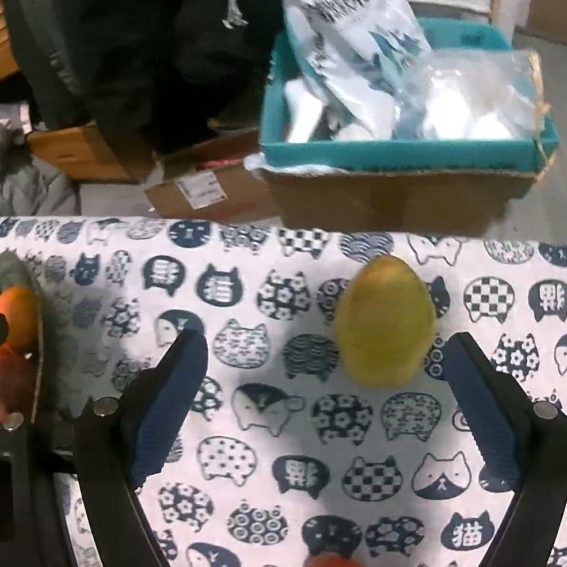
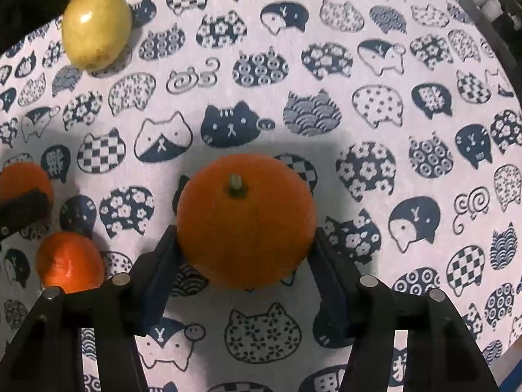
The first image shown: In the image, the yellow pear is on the right.
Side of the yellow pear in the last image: left.
